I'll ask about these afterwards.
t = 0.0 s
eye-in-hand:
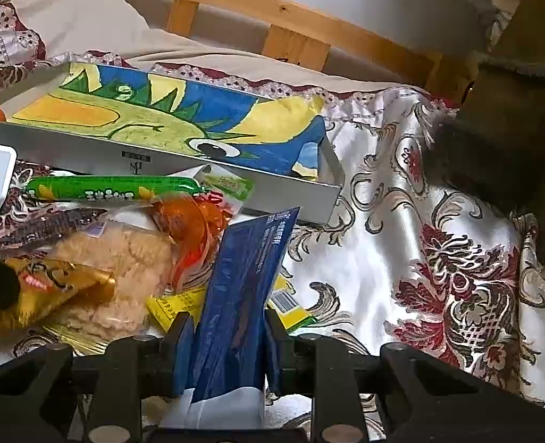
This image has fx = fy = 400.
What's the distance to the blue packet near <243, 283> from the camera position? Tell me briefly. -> Approximately 14.8 cm.
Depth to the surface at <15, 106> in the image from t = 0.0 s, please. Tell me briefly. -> 36.1 cm or so.
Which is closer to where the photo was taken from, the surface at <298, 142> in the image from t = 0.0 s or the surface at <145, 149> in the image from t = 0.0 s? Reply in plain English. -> The surface at <145, 149> in the image from t = 0.0 s, it seems.
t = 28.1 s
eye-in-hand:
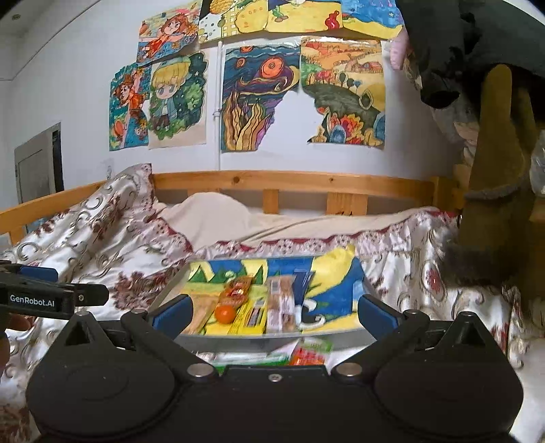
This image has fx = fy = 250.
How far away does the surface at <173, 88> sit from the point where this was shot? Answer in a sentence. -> The depth is 75.4 cm.
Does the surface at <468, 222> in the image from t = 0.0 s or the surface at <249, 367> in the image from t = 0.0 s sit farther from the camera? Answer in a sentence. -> That's the surface at <468, 222> in the image from t = 0.0 s.
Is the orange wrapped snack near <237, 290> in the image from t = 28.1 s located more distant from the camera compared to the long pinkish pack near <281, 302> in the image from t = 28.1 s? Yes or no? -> yes
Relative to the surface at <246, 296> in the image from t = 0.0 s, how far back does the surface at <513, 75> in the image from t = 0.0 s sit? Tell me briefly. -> Something like 18.9 cm.
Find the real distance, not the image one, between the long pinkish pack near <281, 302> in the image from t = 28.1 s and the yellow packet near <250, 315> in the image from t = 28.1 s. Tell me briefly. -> Close to 5.3 cm.
